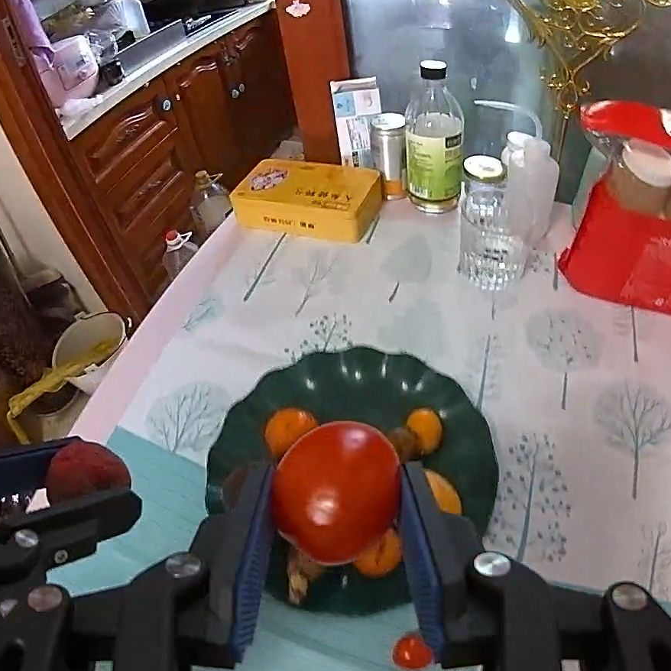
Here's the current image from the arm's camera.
In this picture, the small orange fruit near (288, 423) is positioned, with respect to the orange-yellow fruit near (424, 423), to the left.
the depth move for the large red tomato near (339, 478) to reach the small orange fruit near (288, 423), relative to the camera, is farther
Along the camera's depth axis, the large red tomato near (339, 478) relative to the orange-yellow fruit near (424, 423) is closer.
